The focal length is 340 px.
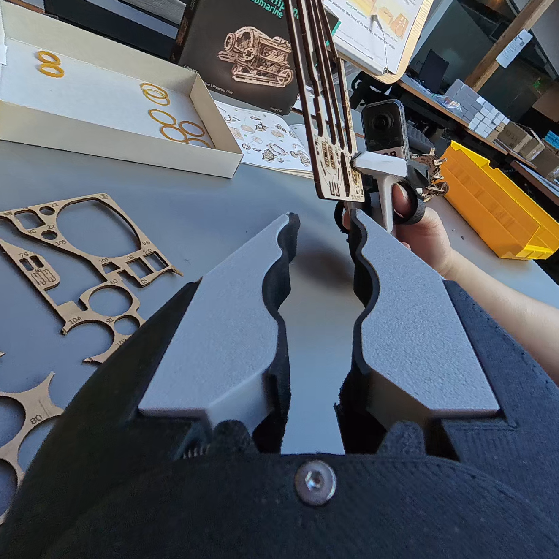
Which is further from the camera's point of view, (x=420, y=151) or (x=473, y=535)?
(x=420, y=151)

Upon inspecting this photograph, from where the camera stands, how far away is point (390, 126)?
33.0 cm

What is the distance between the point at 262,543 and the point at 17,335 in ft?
0.62

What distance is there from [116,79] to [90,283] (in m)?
0.29

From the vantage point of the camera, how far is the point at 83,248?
239 mm

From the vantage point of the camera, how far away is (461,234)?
0.63 meters

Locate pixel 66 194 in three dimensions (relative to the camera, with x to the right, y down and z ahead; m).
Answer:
(-0.147, -0.064, 0.261)

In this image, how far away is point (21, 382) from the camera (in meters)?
0.18

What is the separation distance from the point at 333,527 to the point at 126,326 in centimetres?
19.4

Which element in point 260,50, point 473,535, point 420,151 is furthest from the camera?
point 420,151

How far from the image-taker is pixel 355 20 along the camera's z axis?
535 millimetres

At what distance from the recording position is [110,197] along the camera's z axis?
0.28 meters

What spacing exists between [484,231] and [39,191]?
28.87 inches

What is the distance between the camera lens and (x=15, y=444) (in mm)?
165

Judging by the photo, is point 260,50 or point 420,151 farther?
point 420,151

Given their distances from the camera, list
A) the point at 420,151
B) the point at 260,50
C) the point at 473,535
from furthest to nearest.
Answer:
the point at 420,151 → the point at 260,50 → the point at 473,535

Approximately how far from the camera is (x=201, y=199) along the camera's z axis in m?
0.33

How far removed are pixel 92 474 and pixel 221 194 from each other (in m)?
0.31

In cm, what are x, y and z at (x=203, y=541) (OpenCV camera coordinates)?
(-0.9, 3.4, 5.0)

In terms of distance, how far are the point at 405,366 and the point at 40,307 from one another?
0.666 ft

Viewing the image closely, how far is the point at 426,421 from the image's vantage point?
0.06 metres

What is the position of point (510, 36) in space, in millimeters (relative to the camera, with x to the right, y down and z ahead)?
(2936, -3102, 3622)
